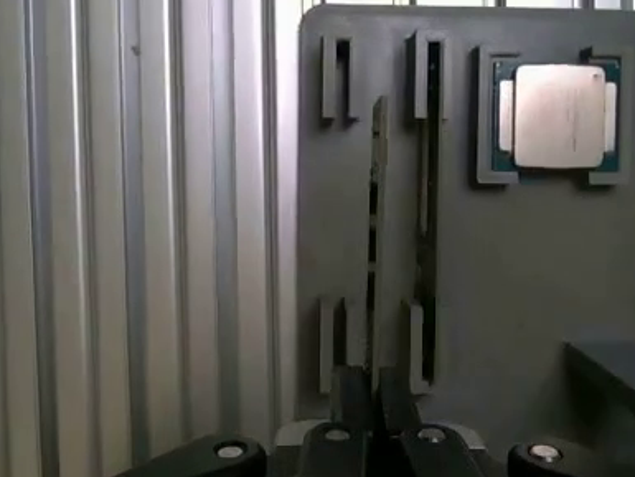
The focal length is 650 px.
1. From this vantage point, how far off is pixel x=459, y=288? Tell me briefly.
It's roughly 27.7 centimeters from the lens.
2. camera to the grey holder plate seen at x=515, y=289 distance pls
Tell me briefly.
Looks like 27.8 centimeters.
